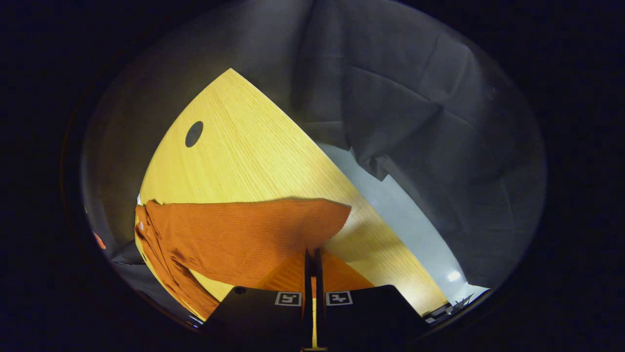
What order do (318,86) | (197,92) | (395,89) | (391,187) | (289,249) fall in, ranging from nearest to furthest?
(289,249) < (197,92) < (395,89) < (318,86) < (391,187)

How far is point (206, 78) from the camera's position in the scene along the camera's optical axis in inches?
7.50

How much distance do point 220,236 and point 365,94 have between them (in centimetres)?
51.0

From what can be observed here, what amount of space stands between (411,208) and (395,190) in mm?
153

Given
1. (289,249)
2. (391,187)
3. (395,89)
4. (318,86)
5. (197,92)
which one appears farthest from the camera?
(391,187)

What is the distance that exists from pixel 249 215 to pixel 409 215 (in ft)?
2.893

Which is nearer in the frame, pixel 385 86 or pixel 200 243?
pixel 200 243

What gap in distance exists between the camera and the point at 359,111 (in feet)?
1.551

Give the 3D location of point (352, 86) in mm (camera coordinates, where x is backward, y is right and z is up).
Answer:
(-392, 119, 322)

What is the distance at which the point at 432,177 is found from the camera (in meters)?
0.456

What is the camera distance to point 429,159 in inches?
16.20

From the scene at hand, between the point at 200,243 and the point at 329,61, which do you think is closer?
the point at 200,243

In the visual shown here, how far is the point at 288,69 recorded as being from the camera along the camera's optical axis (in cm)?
31.0

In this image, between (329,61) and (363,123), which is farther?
(363,123)

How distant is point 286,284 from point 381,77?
1.550 ft

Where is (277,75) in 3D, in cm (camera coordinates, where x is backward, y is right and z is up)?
(-32.3, -9.6, 31.4)

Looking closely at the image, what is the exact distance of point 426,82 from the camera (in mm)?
212

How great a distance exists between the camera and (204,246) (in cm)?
14.9

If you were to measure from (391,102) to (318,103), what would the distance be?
0.850 ft

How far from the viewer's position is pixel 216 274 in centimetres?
13.6

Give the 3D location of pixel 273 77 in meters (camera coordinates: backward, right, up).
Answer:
(-0.326, -0.105, 0.308)

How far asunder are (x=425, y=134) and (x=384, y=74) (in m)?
0.222

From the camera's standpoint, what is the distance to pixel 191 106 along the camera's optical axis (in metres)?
0.191
